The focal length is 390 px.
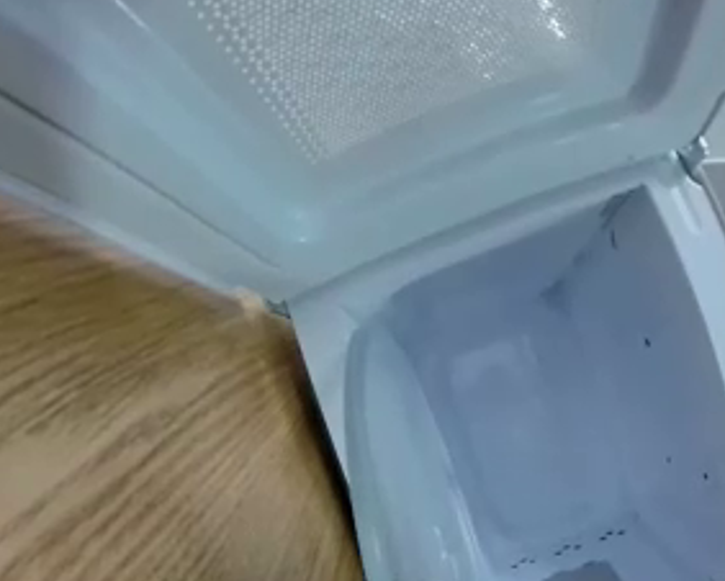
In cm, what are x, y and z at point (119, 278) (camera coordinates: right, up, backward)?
(-9.0, 0.8, -13.7)

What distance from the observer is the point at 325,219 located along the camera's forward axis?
163 millimetres

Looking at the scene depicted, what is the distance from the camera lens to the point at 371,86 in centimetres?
11.9

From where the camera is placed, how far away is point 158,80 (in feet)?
0.313

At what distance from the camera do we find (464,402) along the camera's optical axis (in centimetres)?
43.1

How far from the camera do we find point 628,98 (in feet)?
0.443

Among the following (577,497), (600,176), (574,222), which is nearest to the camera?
(600,176)

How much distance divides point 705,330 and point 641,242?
0.213ft

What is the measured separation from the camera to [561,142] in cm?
14.9

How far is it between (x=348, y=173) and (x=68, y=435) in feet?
0.408

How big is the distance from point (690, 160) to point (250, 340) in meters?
0.250

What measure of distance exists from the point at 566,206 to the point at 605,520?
1.199ft

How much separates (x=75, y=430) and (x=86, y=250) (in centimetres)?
6.6

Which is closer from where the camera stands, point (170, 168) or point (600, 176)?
point (170, 168)

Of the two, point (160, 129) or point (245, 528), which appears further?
point (245, 528)

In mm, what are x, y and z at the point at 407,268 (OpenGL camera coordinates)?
(23, 12, -206)

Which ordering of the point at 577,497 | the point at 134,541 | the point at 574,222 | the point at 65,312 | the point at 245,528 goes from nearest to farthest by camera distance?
the point at 134,541 → the point at 65,312 → the point at 245,528 → the point at 574,222 → the point at 577,497

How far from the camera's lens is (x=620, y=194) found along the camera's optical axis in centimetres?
18.4

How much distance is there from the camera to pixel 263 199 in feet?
0.473

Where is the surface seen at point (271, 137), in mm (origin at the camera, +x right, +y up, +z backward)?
(-29, 49, -125)

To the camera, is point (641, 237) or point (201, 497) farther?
point (641, 237)

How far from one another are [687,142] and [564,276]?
0.693 feet

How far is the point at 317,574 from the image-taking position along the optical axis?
5.89 inches
